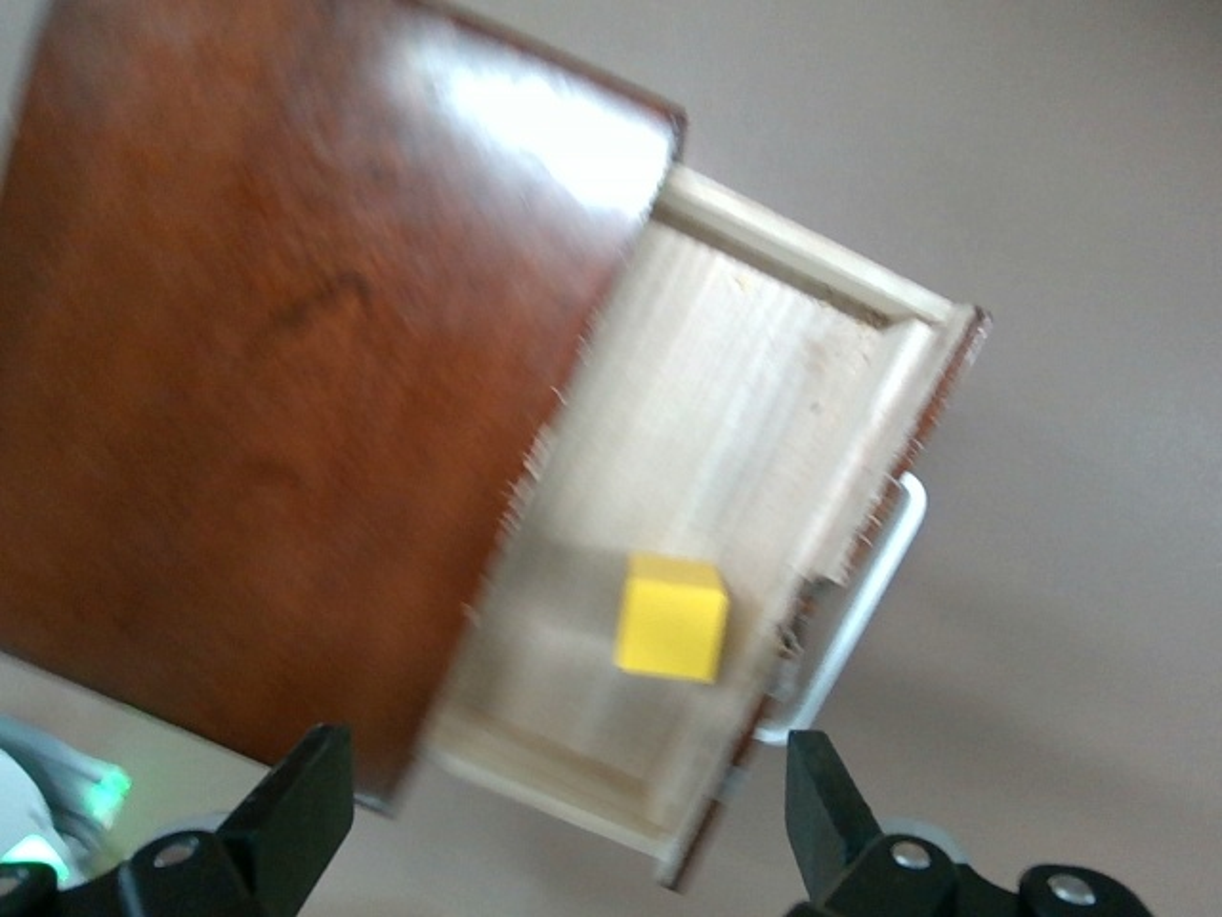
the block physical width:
53mm
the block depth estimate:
369mm
